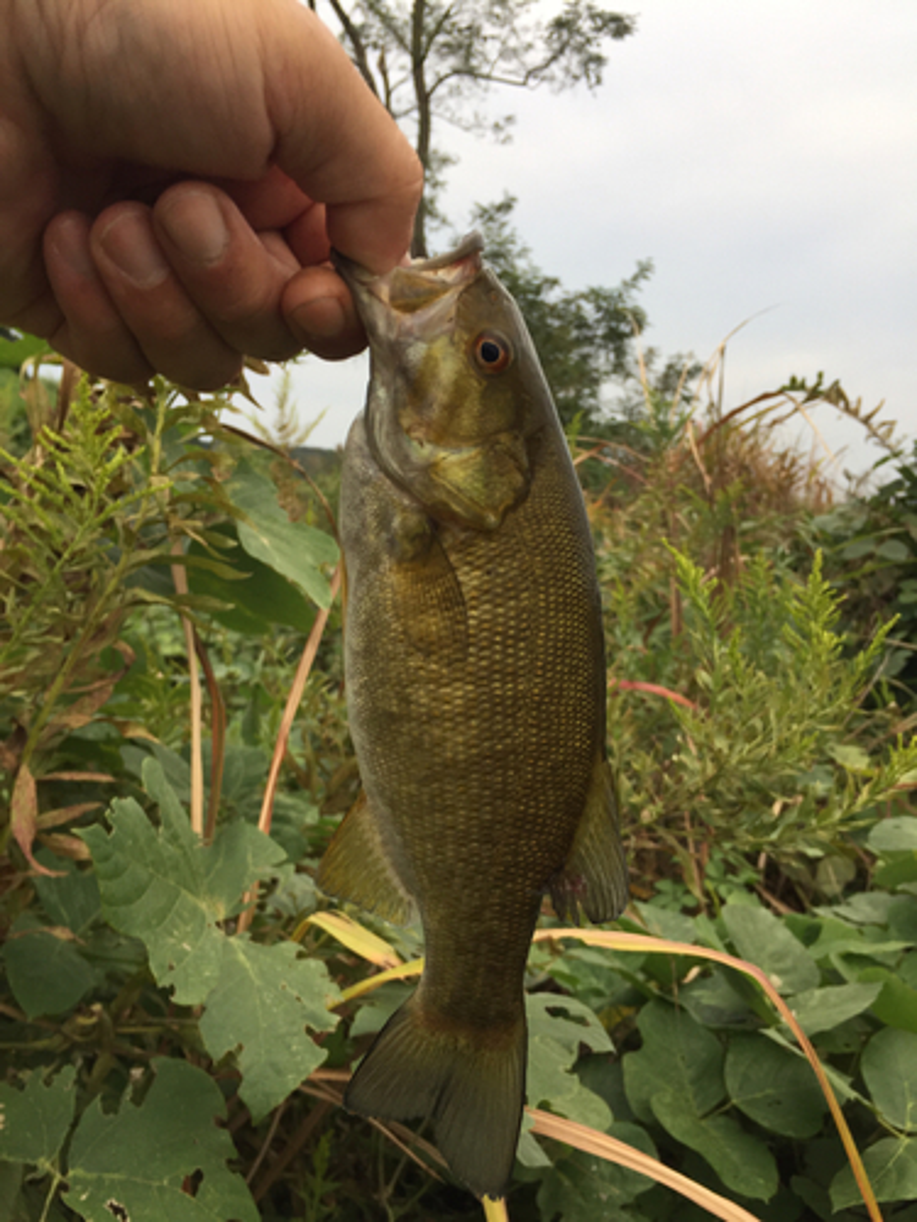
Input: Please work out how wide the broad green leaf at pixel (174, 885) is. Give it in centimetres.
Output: Edge to edge, the broad green leaf at pixel (174, 885) spans 11.0 cm.
